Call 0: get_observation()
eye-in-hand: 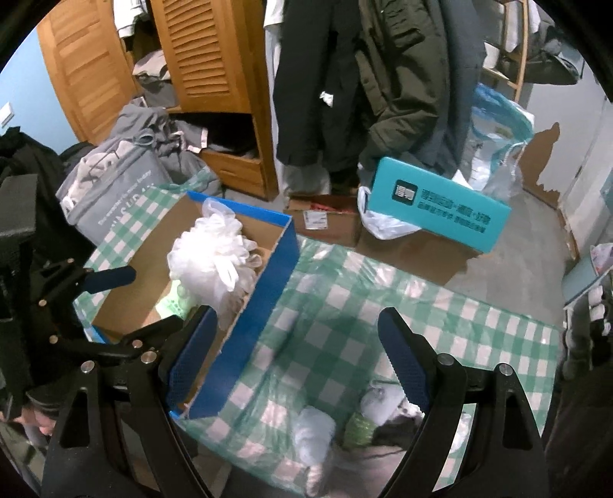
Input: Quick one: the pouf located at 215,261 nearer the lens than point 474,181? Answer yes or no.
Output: yes
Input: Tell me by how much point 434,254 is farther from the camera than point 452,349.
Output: around 265 millimeters
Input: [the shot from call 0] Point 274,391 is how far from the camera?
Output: around 290 millimeters
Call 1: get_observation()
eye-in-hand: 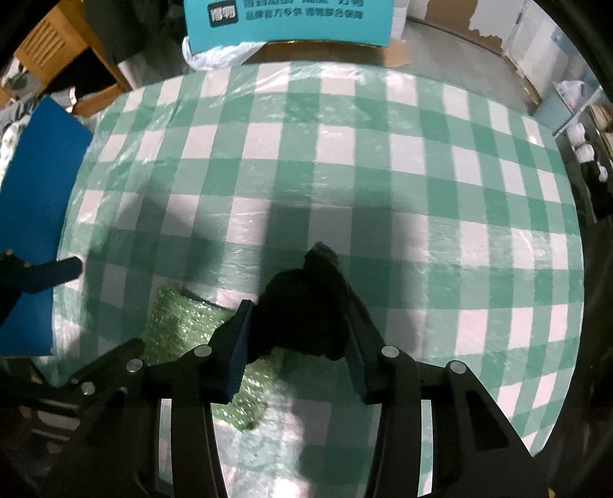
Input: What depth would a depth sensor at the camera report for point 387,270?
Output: around 155 millimeters
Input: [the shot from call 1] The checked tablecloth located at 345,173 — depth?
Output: around 170 millimeters
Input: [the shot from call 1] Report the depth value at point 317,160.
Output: around 173 millimeters
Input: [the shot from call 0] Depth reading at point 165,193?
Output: around 568 millimeters
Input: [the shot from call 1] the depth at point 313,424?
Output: around 130 millimeters
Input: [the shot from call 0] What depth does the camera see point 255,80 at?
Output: around 604 millimeters
